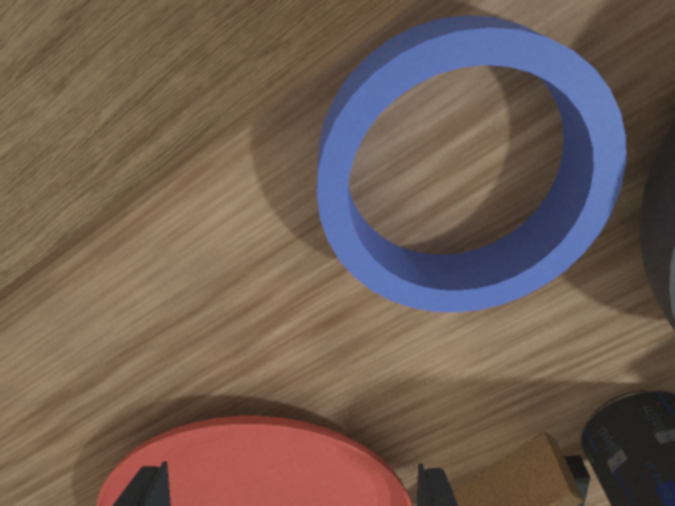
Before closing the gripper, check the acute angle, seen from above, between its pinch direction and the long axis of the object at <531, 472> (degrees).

About 50 degrees

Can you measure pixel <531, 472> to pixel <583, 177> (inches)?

About 6.0 in

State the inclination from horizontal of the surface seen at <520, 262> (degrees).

About 90 degrees

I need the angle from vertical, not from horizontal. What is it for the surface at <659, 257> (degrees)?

About 3 degrees

